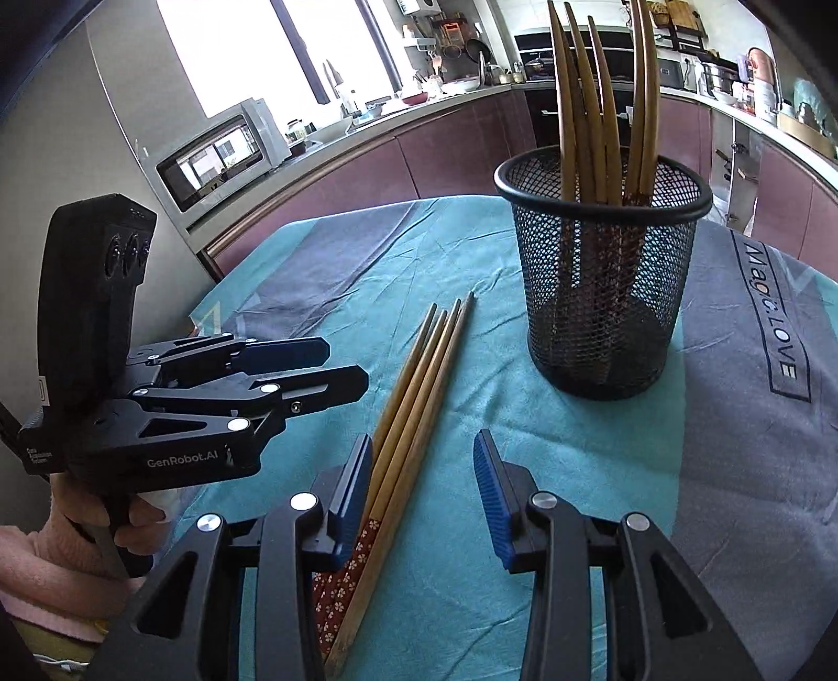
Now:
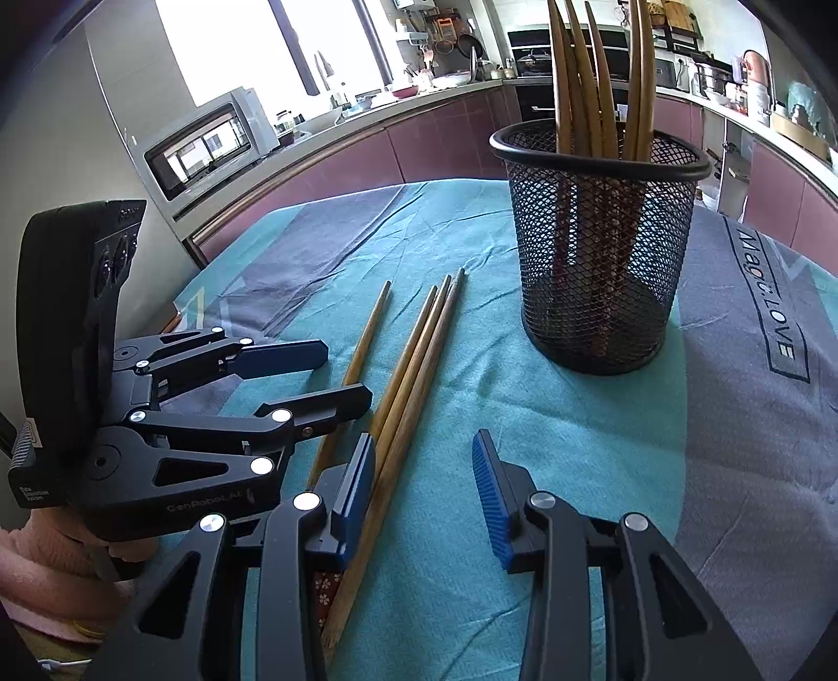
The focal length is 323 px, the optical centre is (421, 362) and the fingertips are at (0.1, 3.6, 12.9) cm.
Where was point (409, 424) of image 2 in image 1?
[419, 447]
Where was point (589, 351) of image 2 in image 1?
[591, 377]
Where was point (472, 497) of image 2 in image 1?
[477, 517]
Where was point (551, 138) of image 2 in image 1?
[555, 165]
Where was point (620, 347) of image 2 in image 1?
[622, 373]
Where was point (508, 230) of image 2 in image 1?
[517, 250]
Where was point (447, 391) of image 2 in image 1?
[455, 416]
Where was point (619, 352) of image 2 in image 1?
[620, 378]
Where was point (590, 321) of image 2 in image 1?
[591, 348]
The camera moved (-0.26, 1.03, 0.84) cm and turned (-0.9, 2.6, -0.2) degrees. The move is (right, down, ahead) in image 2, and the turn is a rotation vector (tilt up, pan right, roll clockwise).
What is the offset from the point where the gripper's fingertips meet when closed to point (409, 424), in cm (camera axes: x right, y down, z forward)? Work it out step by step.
Match in image 1: (419, 447)
Lens distortion: too large to triangulate
Depth: about 13.7 cm
Right of the camera = (x - centre x) * depth / focal length = (409 - 421) * 13.7 / 323 = -0.5 cm
Down from the camera = (y - centre y) * depth / focal length = (424 - 362) * 13.7 / 323 = 2.6 cm
Offset = (right, down, depth) - fingertips = (-0.5, 2.6, 13.7) - (0.1, 3.6, 12.9) = (-0.6, -1.0, 0.8) cm
If I closed now, would that point be between the fingertips? maybe
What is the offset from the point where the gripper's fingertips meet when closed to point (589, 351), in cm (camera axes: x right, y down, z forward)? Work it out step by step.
Match in image 1: (591, 377)
Lens distortion: too large to triangulate
Depth: about 12.5 cm
Right of the camera: about 7.2 cm
Down from the camera: about -0.5 cm
Offset = (right, down, depth) - fingertips = (7.2, -0.5, 12.5) - (0.1, 3.6, 12.9) = (7.1, -4.1, -0.4) cm
If I closed now, would that point be between the fingertips? no
